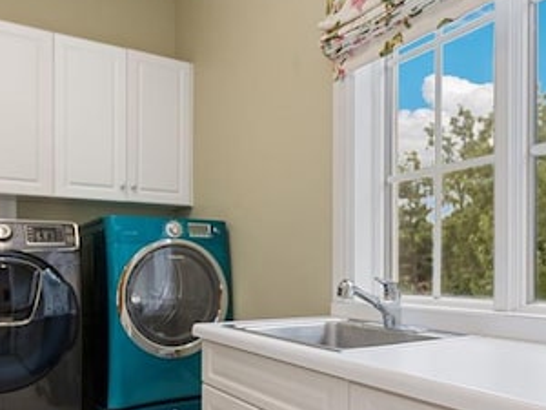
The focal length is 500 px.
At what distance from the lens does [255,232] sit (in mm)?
2490

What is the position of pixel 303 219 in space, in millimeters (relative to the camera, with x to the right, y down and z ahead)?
(128, 73, 2174)

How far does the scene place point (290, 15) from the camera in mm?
2354

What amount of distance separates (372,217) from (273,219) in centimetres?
55

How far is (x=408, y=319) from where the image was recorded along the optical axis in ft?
5.45

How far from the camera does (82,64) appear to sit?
2841 millimetres

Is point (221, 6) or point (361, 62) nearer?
point (361, 62)

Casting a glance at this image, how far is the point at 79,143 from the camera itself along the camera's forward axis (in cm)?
278

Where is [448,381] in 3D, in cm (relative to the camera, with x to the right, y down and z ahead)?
(29, 30, 82)

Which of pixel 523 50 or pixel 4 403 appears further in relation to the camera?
pixel 4 403

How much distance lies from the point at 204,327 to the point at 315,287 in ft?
2.02

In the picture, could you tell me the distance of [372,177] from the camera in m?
1.98

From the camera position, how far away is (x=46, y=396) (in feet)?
6.85

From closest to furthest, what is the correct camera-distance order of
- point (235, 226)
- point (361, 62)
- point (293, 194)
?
point (361, 62) < point (293, 194) < point (235, 226)

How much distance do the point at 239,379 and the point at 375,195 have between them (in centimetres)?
92

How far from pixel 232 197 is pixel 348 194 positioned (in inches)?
36.3

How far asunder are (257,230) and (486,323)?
1280 mm

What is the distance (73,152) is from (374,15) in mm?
1755

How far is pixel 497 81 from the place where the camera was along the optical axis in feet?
5.11

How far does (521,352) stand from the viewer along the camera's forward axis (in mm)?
1142

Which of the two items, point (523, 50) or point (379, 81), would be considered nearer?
point (523, 50)

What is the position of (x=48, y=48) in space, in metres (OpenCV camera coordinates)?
(-1.18, -0.80, 2.76)

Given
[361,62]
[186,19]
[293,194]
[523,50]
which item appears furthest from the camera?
[186,19]
